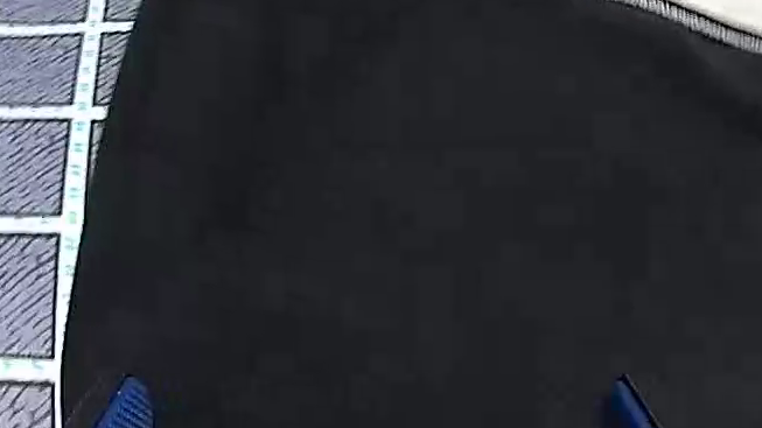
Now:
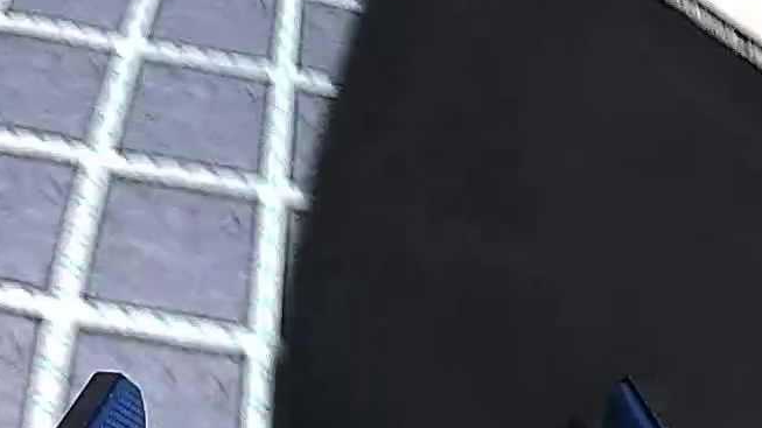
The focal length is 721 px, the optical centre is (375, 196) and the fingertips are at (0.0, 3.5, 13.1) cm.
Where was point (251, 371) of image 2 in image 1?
[55, 398]
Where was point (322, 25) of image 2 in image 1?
[116, 54]
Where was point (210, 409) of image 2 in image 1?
out of view
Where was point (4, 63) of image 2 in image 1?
out of view
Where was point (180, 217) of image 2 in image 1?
out of view
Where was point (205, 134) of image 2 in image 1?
[11, 183]
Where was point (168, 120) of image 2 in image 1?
out of view
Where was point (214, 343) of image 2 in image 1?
[20, 376]
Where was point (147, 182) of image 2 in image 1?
out of view
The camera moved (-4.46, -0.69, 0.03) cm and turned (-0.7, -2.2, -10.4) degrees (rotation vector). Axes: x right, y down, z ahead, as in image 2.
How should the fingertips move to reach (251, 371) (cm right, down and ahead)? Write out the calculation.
In image 1: (55, 398)
Lens distortion: too large to triangulate
Estimated depth ≈ 14.4 cm
Right of the camera ≈ -2.6 cm
Down from the camera ≈ 3.6 cm
From the fingertips = (right, down, depth) - fingertips = (-2.6, 3.6, 14.4) - (0.0, 3.5, 13.1) = (-2.6, 0.1, 1.3) cm
Would the fingertips close on that exact spot? maybe
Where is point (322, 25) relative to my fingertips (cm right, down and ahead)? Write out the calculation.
In image 1: (116, 54)
Lens distortion: too large to triangulate
Estimated depth ≈ 21.0 cm
Right of the camera = (x - centre x) · depth / focal length = (322 - 375) · 21.0 / 721 = -1.5 cm
Down from the camera = (y - centre y) · depth / focal length = (25 - 196) · 21.0 / 721 = -5.0 cm
From the fingertips = (right, down, depth) - fingertips = (-1.5, -5.0, 21.0) - (0.0, 3.5, 13.1) = (-1.5, -8.5, 7.9) cm
Would the fingertips close on that exact spot? no
